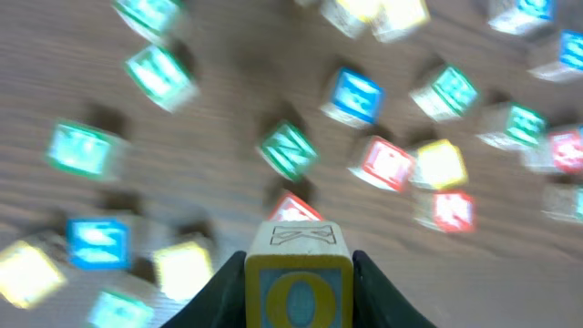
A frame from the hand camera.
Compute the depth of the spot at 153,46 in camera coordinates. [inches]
About 9.0 in

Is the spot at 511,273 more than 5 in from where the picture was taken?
Yes

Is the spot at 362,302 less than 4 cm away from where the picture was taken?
No

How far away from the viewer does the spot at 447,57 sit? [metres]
About 0.274 m

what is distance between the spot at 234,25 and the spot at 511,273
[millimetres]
About 344 mm

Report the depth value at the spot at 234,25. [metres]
About 0.239 m

